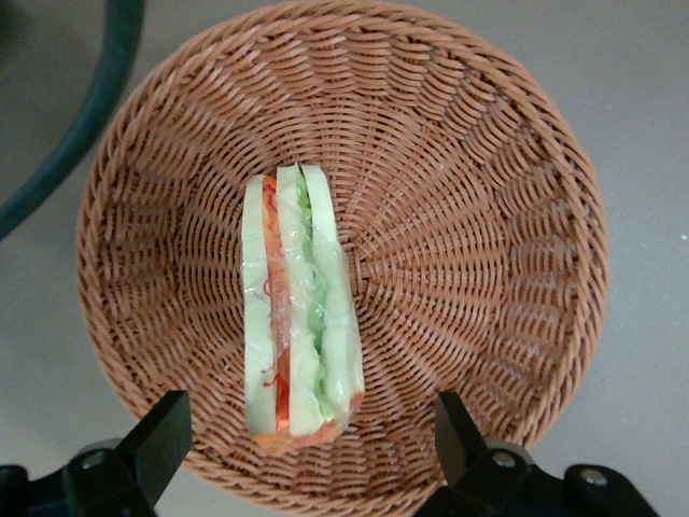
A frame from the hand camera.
[request] Would the basket seen at (x=484, y=215) remain out ahead of the end effector after it moves 4 cm forward?
[reply] Yes.
[request] Along the tool's up/down axis, how far is the basket seen at (x=484, y=215) from the gripper's pointing line, in cm? Round it.
[reply] Should be 7 cm up.
[request] Find the left/right offset of the basket seen at (x=484, y=215) relative to the tips of the gripper. Use cm. Round it.
[reply] 10 cm right, approximately.
